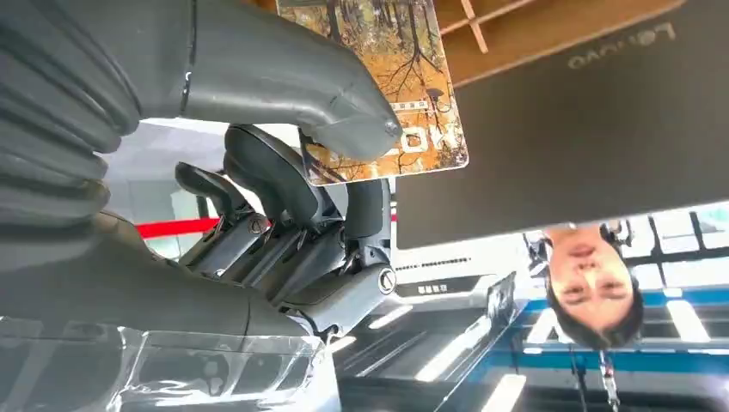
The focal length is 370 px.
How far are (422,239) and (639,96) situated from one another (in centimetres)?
17.4

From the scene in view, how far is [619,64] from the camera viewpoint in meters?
0.25

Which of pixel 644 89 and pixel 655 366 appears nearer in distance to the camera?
pixel 644 89

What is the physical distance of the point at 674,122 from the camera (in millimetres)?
222

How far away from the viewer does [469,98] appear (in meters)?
0.31

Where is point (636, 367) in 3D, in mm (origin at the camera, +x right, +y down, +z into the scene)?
(2683, 1575, 3628)

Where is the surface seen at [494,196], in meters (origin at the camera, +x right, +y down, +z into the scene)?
(0.096, -0.009, 0.273)

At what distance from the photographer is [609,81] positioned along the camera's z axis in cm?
24.9

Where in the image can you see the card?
(404, 95)

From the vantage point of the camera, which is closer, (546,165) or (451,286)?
(546,165)

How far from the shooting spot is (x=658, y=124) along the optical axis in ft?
0.74

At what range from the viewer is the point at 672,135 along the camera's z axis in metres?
0.22

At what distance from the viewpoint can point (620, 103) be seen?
0.793ft

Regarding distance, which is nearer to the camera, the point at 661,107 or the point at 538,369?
the point at 661,107

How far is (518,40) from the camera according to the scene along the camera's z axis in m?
0.21

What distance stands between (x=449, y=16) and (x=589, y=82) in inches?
4.83

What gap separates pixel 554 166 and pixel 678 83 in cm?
8.4

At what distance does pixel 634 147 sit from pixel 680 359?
451.1cm
